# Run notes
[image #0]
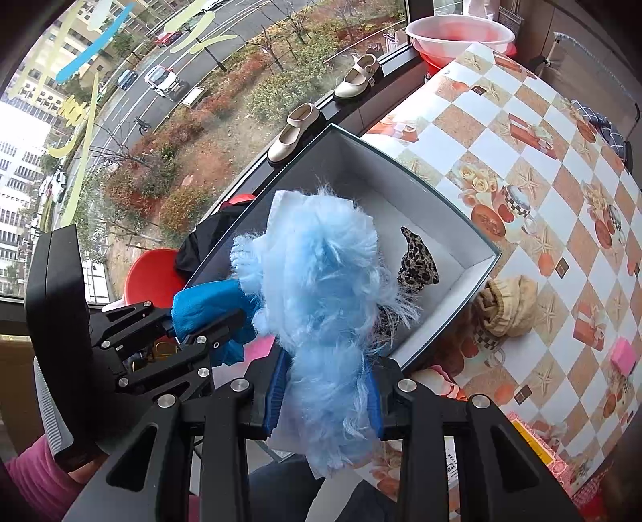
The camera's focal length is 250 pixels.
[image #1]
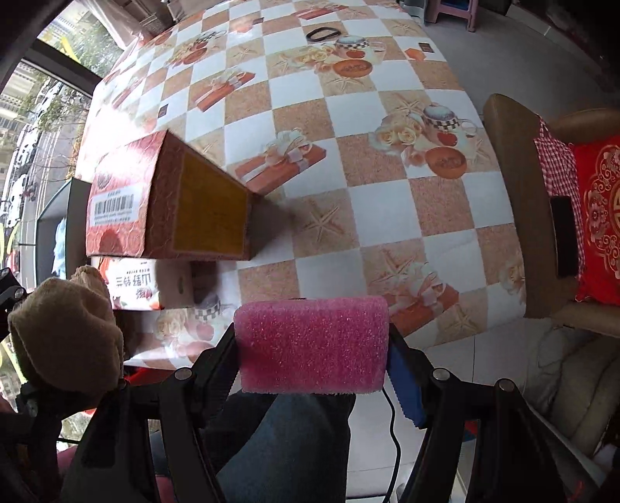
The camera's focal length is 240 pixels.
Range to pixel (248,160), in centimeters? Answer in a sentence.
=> The camera is 24.8cm from pixel (248,160).
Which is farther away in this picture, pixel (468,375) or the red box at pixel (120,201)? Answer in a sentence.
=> Pixel (468,375) is the farther one.
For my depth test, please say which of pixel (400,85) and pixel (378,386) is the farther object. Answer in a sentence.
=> I'd go with pixel (400,85).
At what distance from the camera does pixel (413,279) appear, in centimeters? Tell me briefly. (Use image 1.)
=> Looks like 22.0cm.
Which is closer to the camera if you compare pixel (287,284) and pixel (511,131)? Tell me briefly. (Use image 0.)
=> Should be pixel (287,284).
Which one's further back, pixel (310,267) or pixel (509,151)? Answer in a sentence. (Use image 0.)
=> I think pixel (509,151).
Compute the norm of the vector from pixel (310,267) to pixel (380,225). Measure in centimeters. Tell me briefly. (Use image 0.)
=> Around 22.1cm, point to point.
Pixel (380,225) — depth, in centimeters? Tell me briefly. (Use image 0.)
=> 28.6cm or so.
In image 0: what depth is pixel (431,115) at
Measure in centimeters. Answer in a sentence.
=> Its depth is about 28.4cm.
